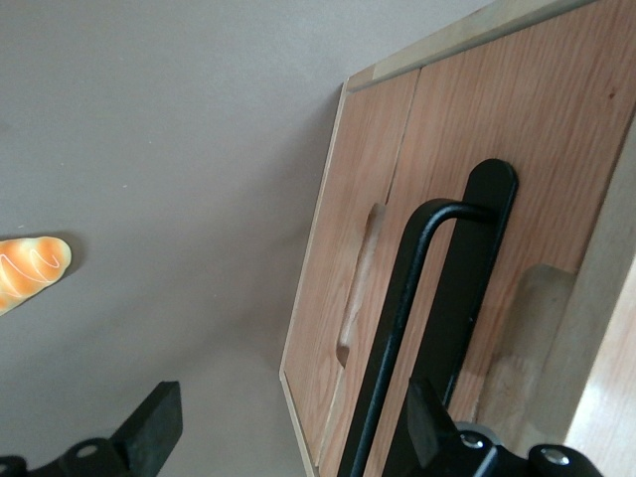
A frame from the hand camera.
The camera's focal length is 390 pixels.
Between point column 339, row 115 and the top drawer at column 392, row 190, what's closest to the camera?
The top drawer at column 392, row 190.

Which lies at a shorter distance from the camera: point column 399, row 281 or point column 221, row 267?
Point column 399, row 281.

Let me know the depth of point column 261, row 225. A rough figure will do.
0.40 m.

